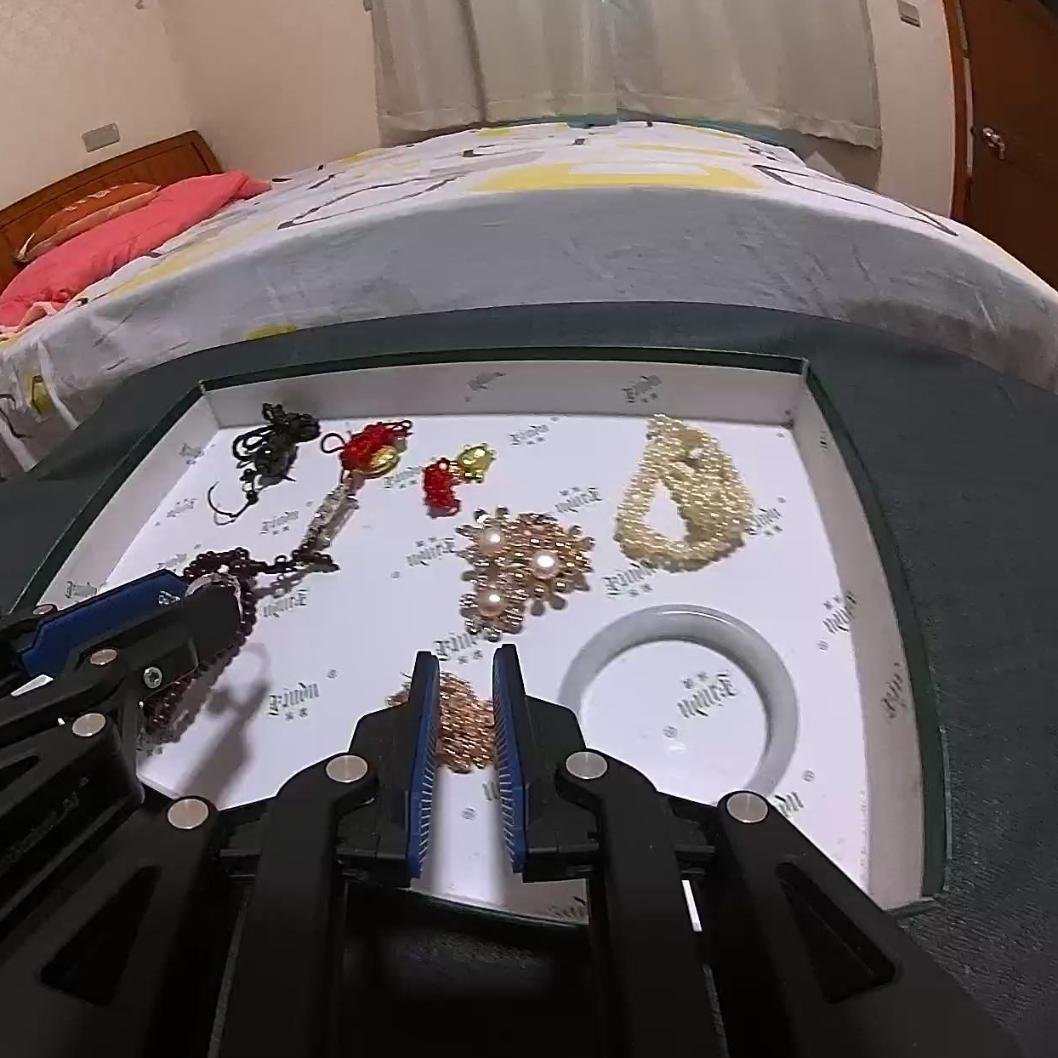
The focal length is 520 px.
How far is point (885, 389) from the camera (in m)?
0.231
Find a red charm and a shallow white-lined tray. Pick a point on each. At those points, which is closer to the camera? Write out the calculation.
Red charm: at (438, 480), depth ≈ 20.4 cm
Shallow white-lined tray: at (333, 645), depth ≈ 17.1 cm
Comparison: 17.1 < 20.4
Answer: shallow white-lined tray
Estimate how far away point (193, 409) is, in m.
0.273
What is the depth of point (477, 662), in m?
0.157
